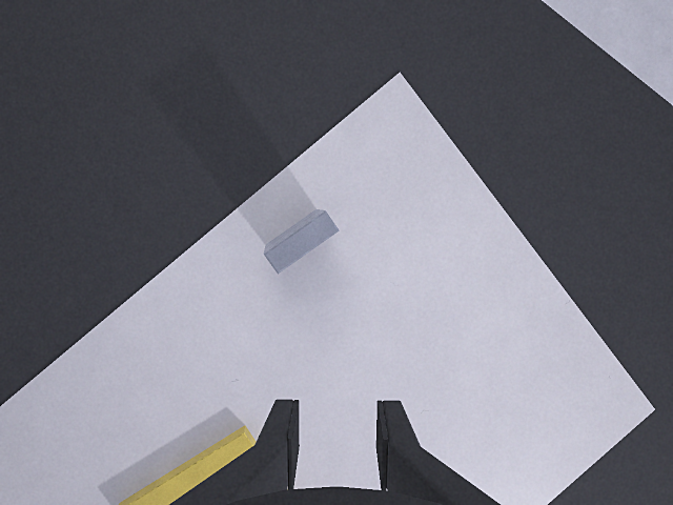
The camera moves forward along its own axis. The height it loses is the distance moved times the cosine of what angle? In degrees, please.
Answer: 9
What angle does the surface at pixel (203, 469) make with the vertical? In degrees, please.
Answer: 90
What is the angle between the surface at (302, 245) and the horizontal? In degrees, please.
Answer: 0
